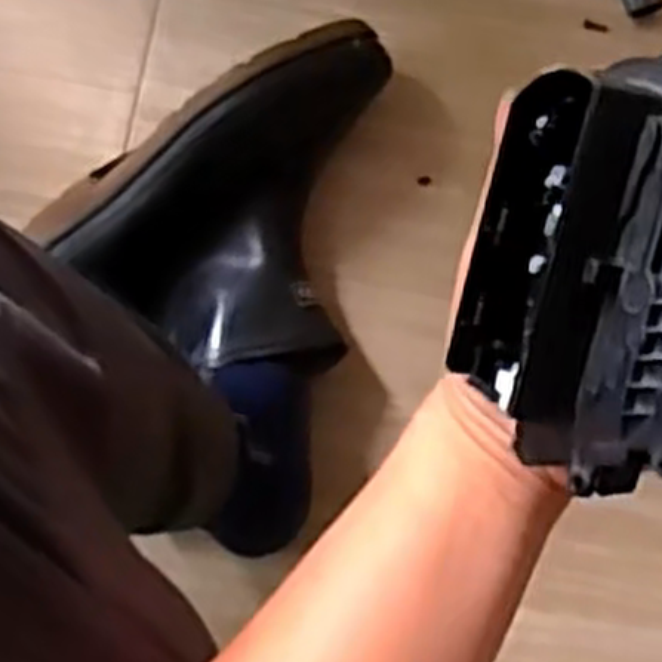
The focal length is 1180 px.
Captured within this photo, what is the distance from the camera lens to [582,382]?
0.336 m

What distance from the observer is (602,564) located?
71.8 cm

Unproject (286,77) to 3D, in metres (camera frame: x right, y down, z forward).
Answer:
(-0.025, -0.146, 0.674)

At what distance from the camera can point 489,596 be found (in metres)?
0.384

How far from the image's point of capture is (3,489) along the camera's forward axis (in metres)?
0.350

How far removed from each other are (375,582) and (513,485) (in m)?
0.054

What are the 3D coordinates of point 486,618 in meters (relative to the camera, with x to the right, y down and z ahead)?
(0.050, 0.090, 0.384)

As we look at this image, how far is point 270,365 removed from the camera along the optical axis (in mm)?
684

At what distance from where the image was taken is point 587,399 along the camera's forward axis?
0.336m

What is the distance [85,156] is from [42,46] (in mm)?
79

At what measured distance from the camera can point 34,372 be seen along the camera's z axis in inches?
14.53

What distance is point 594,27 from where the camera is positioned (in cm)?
73.6

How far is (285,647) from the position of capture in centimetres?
37.1

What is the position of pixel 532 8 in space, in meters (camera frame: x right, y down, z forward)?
(0.131, -0.211, 0.743)

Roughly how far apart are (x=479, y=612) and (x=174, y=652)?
9.5cm

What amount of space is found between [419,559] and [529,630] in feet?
1.223
